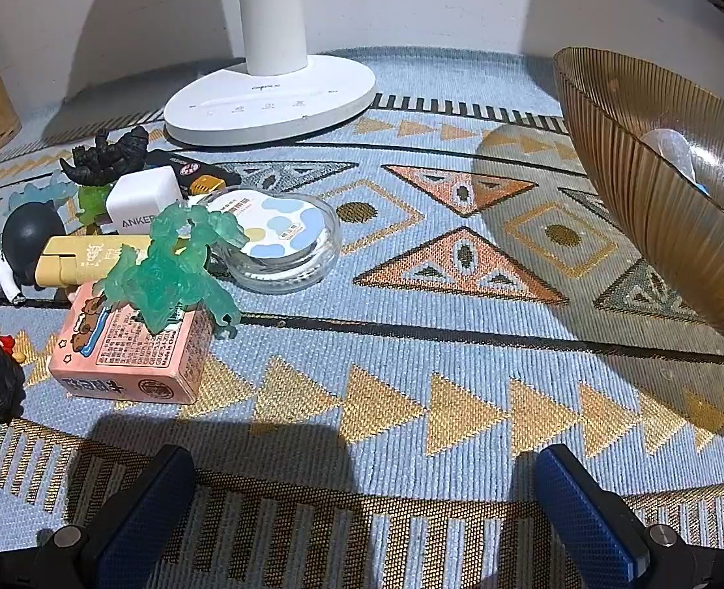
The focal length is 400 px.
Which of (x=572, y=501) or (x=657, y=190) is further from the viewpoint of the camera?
(x=657, y=190)

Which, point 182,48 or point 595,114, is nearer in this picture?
point 595,114

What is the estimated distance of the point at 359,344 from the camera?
136mm

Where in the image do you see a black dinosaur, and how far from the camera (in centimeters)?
(107, 154), 16.1 centimeters

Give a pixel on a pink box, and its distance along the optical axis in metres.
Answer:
(133,354), 0.110 metres

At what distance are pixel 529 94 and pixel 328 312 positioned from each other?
11.16 inches

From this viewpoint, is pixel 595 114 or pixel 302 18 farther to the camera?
pixel 302 18

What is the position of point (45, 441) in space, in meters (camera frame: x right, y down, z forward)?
(-0.117, 0.050, 0.107)

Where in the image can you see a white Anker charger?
[142, 201]

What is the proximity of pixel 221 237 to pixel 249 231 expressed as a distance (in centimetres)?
2.2

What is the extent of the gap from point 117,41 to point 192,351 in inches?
16.13

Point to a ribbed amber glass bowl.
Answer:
(703, 236)

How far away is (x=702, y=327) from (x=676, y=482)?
84 millimetres

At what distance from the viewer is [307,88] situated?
0.251 metres

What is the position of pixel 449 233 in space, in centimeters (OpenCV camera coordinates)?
(3.9, -2.7, 17.3)

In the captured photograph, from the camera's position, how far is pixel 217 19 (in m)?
0.305

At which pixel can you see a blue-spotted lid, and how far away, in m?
(287, 239), 0.148 m

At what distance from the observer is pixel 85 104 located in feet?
1.106

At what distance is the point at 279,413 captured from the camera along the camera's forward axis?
0.119 metres

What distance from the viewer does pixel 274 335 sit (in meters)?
0.138

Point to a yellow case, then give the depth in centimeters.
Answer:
(87, 259), 13.3 centimeters

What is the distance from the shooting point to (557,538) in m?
0.090

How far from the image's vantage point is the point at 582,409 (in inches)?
4.59
